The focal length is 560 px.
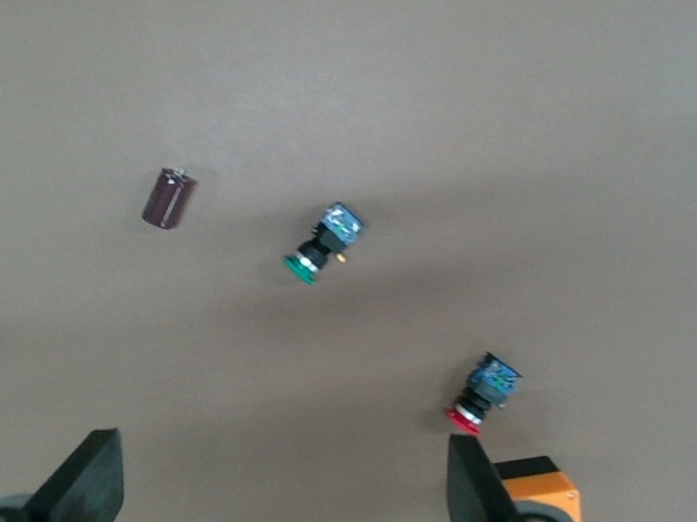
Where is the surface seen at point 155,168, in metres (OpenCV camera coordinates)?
(-0.183, -0.088, 0.516)

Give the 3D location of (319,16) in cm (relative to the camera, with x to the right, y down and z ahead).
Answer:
(-2.7, -22.5, 50.0)

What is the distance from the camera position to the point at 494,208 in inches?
21.55

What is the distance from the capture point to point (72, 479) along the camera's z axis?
0.122 meters

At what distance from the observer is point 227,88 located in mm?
507

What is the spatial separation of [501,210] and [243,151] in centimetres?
25.6

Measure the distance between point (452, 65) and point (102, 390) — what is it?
470 mm

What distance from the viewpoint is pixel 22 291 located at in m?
0.530

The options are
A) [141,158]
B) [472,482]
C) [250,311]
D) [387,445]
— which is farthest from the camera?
[387,445]

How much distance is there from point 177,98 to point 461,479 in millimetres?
462

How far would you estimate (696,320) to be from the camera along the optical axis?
0.585 meters

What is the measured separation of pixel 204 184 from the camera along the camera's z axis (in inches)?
20.56

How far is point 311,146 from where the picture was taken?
20.59 inches

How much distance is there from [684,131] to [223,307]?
484 mm

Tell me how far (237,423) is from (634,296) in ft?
1.401

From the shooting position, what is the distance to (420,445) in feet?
1.940

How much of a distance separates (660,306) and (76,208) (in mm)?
591

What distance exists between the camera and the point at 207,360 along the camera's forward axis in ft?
1.827

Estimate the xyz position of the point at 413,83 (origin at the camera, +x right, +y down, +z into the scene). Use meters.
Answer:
(0.061, -0.167, 0.518)

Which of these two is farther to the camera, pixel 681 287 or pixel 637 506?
pixel 637 506

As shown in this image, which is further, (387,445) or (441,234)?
(387,445)

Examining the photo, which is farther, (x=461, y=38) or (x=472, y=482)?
(x=461, y=38)

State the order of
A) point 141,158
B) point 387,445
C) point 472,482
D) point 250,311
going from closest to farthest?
point 472,482, point 141,158, point 250,311, point 387,445
